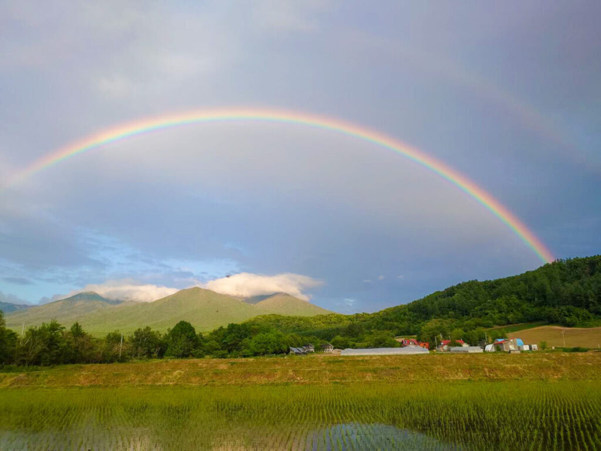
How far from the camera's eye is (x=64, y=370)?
2023 inches

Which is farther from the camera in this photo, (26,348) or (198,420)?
(26,348)

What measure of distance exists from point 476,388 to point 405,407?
12.9 m

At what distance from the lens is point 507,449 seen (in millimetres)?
14320

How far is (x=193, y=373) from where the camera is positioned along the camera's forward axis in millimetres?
48125

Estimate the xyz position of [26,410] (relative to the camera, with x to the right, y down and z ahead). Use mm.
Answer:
(-20404, 13756, 26828)

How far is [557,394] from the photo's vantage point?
94.7 ft

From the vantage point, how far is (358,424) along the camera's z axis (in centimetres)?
1983

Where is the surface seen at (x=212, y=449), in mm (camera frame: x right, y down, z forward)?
(-3838, 9728, 15641)

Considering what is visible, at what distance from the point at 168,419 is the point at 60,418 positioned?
24.7 ft

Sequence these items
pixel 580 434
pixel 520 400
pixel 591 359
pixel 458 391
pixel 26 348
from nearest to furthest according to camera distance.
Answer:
pixel 580 434
pixel 520 400
pixel 458 391
pixel 591 359
pixel 26 348

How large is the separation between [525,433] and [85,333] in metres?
82.4

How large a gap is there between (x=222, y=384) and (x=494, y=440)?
118 ft

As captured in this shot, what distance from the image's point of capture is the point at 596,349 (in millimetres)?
70188

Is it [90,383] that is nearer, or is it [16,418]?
[16,418]

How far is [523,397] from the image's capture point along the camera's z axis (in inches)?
1077

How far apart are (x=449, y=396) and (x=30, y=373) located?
52.3 meters

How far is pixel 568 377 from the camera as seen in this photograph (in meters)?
42.0

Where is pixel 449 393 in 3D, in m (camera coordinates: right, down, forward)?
(12.42, 14.04, 30.06)

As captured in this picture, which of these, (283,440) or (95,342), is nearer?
(283,440)

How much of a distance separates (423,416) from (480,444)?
645cm

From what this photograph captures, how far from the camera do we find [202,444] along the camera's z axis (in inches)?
645

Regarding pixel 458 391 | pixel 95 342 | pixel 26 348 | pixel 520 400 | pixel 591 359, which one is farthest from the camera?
pixel 95 342
